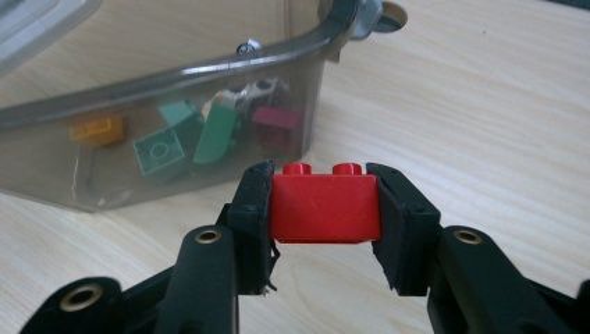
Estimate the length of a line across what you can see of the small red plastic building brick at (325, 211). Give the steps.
Physical size: about 1.9 cm
Endpoints: (325, 174), (325, 242)
Size in pixels = 242 - 174 = 68 px
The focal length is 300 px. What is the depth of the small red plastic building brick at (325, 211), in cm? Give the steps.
Depth = focal length * physical size / size in pixels = 300 * 1.9 / 68 = 8.4 cm
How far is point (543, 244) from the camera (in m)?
0.20
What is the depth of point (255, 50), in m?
0.12
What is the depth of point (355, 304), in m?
0.19
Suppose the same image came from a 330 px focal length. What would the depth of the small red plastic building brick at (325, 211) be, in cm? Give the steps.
Depth = focal length * physical size / size in pixels = 330 * 1.9 / 68 = 9.2 cm
